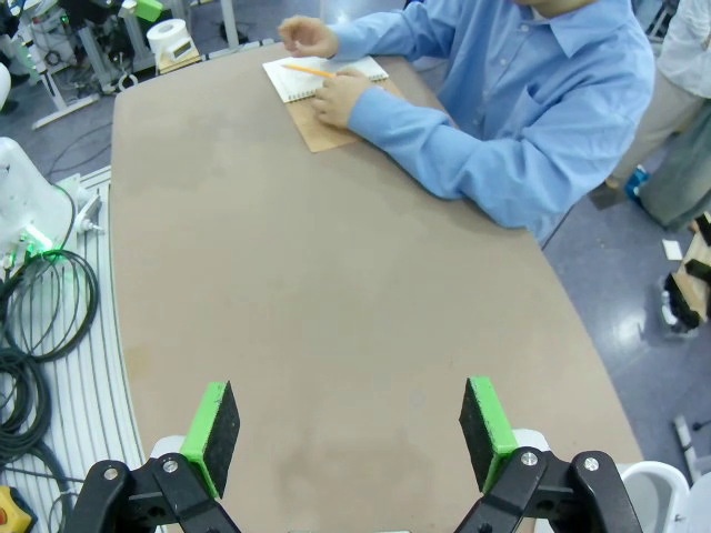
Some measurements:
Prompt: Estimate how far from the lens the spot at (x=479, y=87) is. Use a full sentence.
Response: From the viewpoint of this photo, the spot at (x=479, y=87) is 678 mm away.

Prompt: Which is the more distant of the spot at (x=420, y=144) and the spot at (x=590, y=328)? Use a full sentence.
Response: Measured from the camera, the farther of the spot at (x=420, y=144) and the spot at (x=590, y=328) is the spot at (x=590, y=328).

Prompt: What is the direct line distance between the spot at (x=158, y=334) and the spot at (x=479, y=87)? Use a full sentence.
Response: Measured in 3D, the distance from the spot at (x=158, y=334) to the spot at (x=479, y=87) is 680 mm.

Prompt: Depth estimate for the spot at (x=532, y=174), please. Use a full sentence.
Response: Relative to the camera, the spot at (x=532, y=174) sits at a depth of 492 mm.

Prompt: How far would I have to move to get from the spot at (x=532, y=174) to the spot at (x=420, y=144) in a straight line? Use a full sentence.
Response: The 3D distance between the spot at (x=532, y=174) and the spot at (x=420, y=144) comes to 165 mm.

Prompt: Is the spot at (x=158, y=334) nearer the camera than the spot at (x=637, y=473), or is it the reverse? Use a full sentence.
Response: Between the spot at (x=158, y=334) and the spot at (x=637, y=473), the one closer to the camera is the spot at (x=637, y=473).

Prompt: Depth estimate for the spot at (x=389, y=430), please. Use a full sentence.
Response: In this image, the depth of the spot at (x=389, y=430) is roughly 437 mm.

